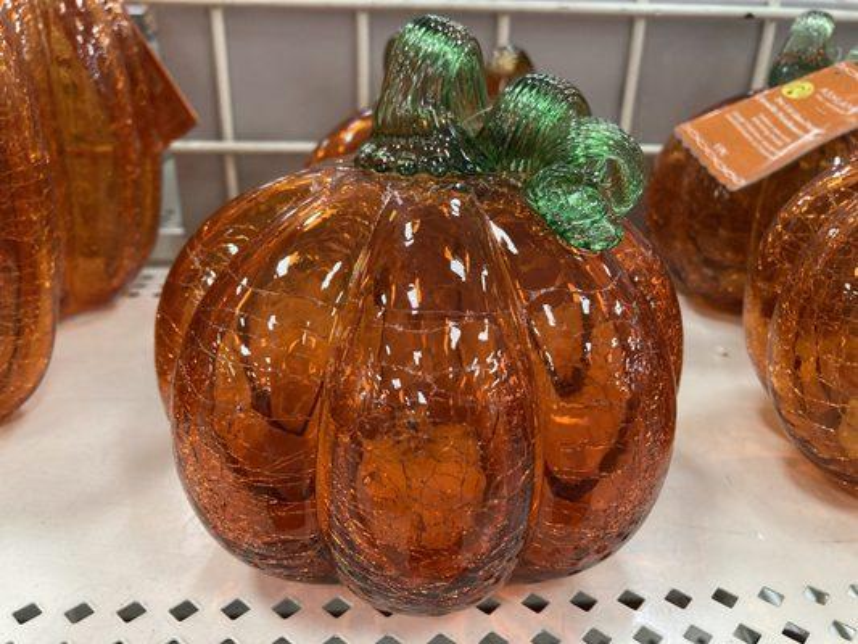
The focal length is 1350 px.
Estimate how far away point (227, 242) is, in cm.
50.0
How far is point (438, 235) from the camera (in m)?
0.437
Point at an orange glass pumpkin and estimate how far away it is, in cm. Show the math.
Location: (427, 345)
Opposite edges: (287, 577), (581, 99)
Apparent span = √((581 − 287)² + (577 − 99)²) = 561 px
Actual span ≈ 18.5 cm
Distance from the camera = focal length × actual span ÷ apparent span = 1350 × 18.5 ÷ 561 = 44.5 cm
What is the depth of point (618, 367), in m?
0.444
